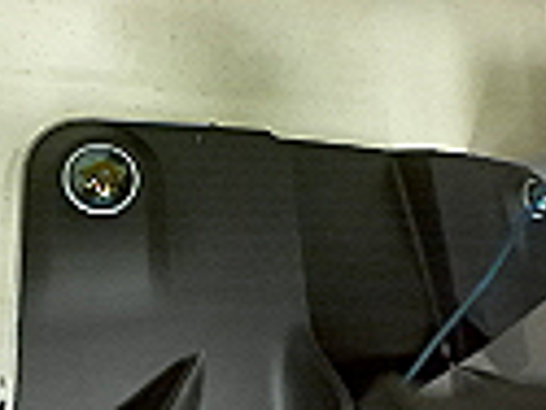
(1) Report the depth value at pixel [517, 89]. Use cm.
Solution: 109.3 cm
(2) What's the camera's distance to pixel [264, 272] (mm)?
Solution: 343 mm
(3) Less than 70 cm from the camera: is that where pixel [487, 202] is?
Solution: Yes
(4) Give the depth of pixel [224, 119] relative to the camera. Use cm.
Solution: 68.3 cm
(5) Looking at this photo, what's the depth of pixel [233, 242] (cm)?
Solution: 34.0 cm
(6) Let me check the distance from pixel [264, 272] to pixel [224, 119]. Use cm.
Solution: 40.5 cm
